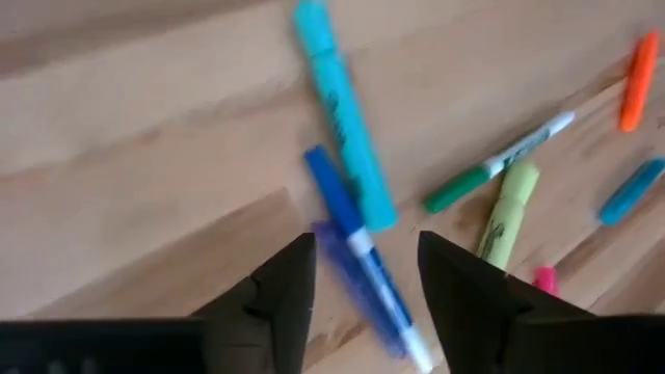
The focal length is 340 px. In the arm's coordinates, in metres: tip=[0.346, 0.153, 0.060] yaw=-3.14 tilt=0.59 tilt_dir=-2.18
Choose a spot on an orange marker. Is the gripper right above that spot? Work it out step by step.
Orange marker: at (640, 77)
Where the gripper would land: (310, 237)
Offset right in the picture: about 0.275 m
Offset up in the picture: about 0.128 m
Picture right, in the arm's axes = (cos(yaw), sin(yaw)) = (cos(-3.14), sin(-3.14)) = (-1.000, -0.002)
Picture up, in the arm's axes = (-sin(yaw), cos(yaw)) = (0.002, -1.000)
Move = offset right * picture right + offset up * picture up = 0.275 * (-1.000, -0.002) + 0.128 * (0.002, -1.000) = (-0.275, -0.129) m
New position = tip + move = (0.346, 0.153) + (-0.275, -0.129) = (0.071, 0.024) m
Distance to move = sqrt((-0.275)^2 + (-0.129)^2) = 0.304 m
Lined up (within 0.02 m)? 0.304 >= 0.02, so no
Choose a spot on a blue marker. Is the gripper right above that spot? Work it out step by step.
Blue marker: at (336, 91)
Where the gripper would land: (310, 237)
Offset right in the picture: about 0.008 m
Offset up in the picture: about 0.074 m
Picture right, in the arm's axes = (cos(yaw), sin(yaw)) = (cos(-3.14), sin(-3.14)) = (-1.000, -0.002)
Picture up, in the arm's axes = (-sin(yaw), cos(yaw)) = (0.002, -1.000)
Move = offset right * picture right + offset up * picture up = 0.008 * (-1.000, -0.002) + 0.074 * (0.002, -1.000) = (-0.008, -0.074) m
New position = tip + move = (0.346, 0.153) + (-0.008, -0.074) = (0.338, 0.079) m
Distance to move = sqrt((-0.008)^2 + (-0.074)^2) = 0.074 m
Lined up (within 0.02 m)? 0.074 >= 0.02, so no
